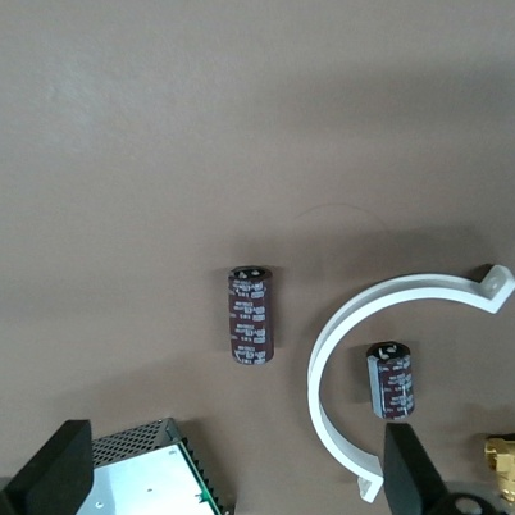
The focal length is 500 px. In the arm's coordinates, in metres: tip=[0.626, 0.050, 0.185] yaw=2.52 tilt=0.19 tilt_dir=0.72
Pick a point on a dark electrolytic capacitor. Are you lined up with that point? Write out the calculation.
Dark electrolytic capacitor: pixel (249, 282)
Spot straight below the gripper: (263, 290)
Offset right in the picture: about -0.009 m
Offset up in the picture: about 0.006 m
Picture right, in the arm's axes = (cos(yaw), sin(yaw)) = (cos(2.52), sin(2.52)) = (-0.813, 0.582)
Picture up, in the arm's axes = (-sin(yaw), cos(yaw)) = (-0.582, -0.813)
Move = offset right * picture right + offset up * picture up = -0.009 * (-0.813, 0.582) + 0.006 * (-0.582, -0.813) = (0.004, -0.010) m
Goal = tip + move = (0.626, 0.050) + (0.004, -0.010) = (0.630, 0.040) m
Distance to move = sqrt(0.004^2 + (-0.010)^2) = 0.011 m
Lined up (within 0.02 m)? 0.011 < 0.02, so yes
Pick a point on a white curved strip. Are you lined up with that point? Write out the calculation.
White curved strip: pixel (488, 294)
Spot straight below the gripper: (263, 290)
Offset right in the picture: about 0.147 m
Offset up in the picture: about -0.006 m
Picture right, in the arm's axes = (cos(yaw), sin(yaw)) = (cos(2.52), sin(2.52)) = (-0.813, 0.582)
Picture up, in the arm's axes = (-sin(yaw), cos(yaw)) = (-0.582, -0.813)
Move = offset right * picture right + offset up * picture up = 0.147 * (-0.813, 0.582) + (-0.006) * (-0.582, -0.813) = (-0.116, 0.090) m
Goal = tip + move = (0.626, 0.050) + (-0.116, 0.090) = (0.510, 0.140) m
Distance to move = sqrt((-0.116)^2 + 0.090^2) = 0.147 m
Lined up (within 0.02 m)? 0.147 >= 0.02, so no
